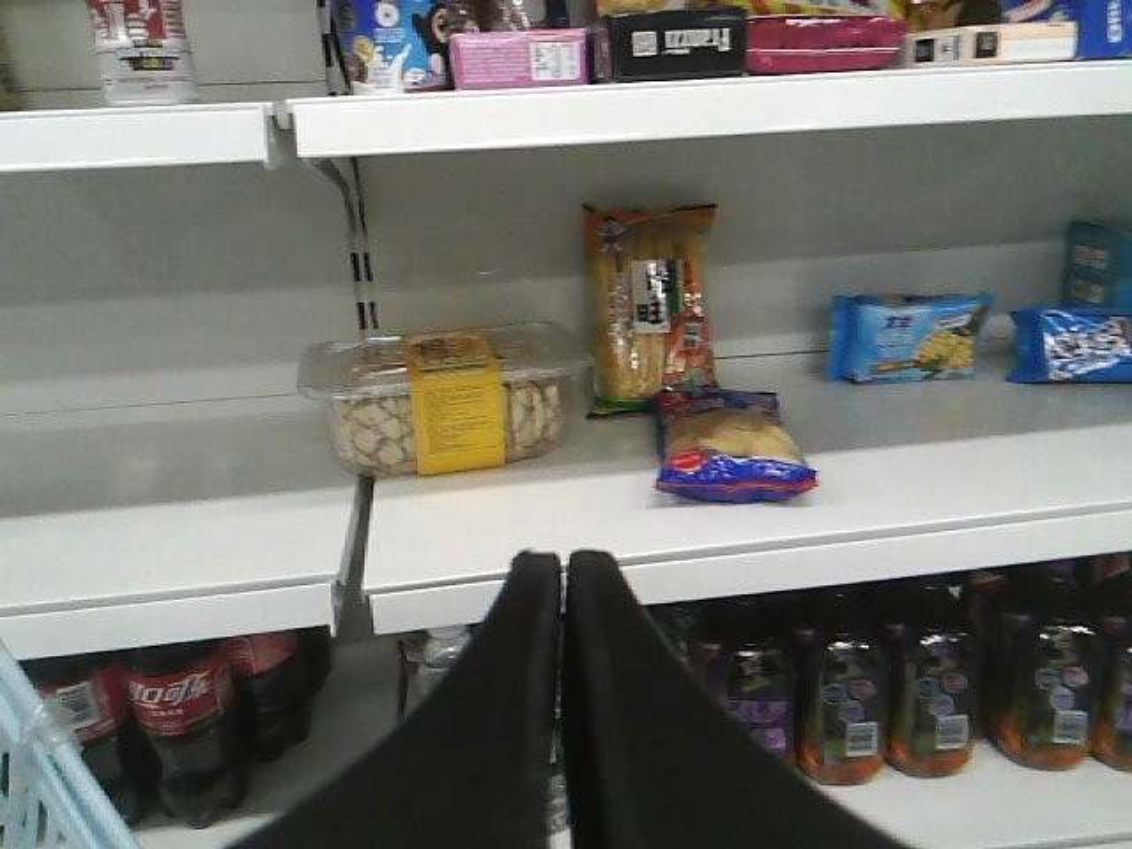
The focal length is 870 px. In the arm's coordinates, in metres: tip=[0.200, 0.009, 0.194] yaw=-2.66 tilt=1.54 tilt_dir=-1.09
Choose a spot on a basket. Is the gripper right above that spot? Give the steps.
Basket: pixel (53, 803)
Going straight down, the gripper lands: below the image
Error right in the image: about -0.204 m
Error up in the image: about 0.156 m
Image right, in the arm's axes = (cos(yaw), sin(yaw)) = (cos(-2.66), sin(-2.66)) = (-0.886, -0.463)
Image up, in the arm's axes = (-sin(yaw), cos(yaw)) = (0.463, -0.886)
Move = error right * image right + error up * image up = -0.204 * (-0.886, -0.463) + 0.156 * (0.463, -0.886) = (0.253, -0.044) m
Goal = tip + move = (0.200, 0.009) + (0.253, -0.044) = (0.453, -0.035) m
Length of the move = sqrt(0.253^2 + (-0.044)^2) = 0.257 m
Lined up (within 0.02 m)? 0.257 >= 0.02, so no
